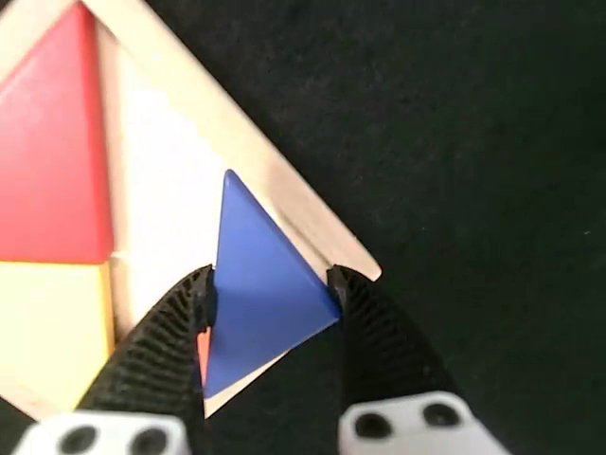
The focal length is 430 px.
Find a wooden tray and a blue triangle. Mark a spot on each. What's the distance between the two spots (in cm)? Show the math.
Wooden tray: at (298, 213), depth ~ 13.8 cm
Blue triangle: at (257, 257), depth ~ 12.3 cm
Offset across the image ~ 1.8 cm
Depth offset = 13.8 - 12.3 = 1.5 cm
Straight-line distance = sqrt(offset across the image**2 + depth offset**2) = sqrt(1.8**2 + 1.5**2) = 2.3 cm
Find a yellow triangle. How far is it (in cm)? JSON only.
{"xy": [47, 323], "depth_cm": 14.0}
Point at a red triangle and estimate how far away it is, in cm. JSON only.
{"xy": [47, 142], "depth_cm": 12.3}
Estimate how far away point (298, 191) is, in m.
0.14
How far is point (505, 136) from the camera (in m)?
0.14
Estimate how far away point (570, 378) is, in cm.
17.1
